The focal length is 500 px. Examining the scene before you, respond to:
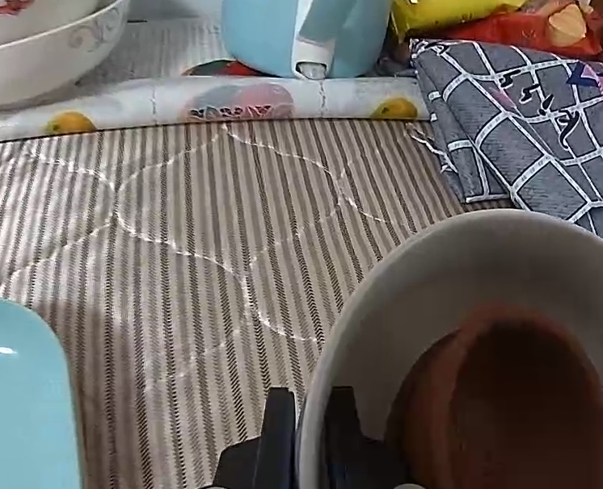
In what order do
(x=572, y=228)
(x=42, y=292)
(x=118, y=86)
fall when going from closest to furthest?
(x=572, y=228) < (x=42, y=292) < (x=118, y=86)

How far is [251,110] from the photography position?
0.351m

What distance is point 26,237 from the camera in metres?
0.273

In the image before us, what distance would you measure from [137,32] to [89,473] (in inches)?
15.77

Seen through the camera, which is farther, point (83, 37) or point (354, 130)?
point (354, 130)

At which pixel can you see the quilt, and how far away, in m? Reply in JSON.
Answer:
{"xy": [170, 231], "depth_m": 0.291}

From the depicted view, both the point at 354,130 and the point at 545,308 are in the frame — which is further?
the point at 354,130

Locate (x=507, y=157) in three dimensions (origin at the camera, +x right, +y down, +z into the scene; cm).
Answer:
(13.6, -5.9, 30.7)

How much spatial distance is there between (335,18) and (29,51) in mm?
207

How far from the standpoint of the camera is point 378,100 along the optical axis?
0.369m

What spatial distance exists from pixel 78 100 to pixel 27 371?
207 millimetres

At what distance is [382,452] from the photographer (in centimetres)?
8.8

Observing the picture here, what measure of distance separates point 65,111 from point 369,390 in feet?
0.996

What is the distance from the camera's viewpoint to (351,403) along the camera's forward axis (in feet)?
0.326

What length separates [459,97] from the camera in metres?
0.329

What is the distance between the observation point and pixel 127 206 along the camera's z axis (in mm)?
298

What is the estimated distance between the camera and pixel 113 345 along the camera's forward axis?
0.239m

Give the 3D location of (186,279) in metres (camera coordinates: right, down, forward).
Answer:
(-0.064, 0.019, 0.271)
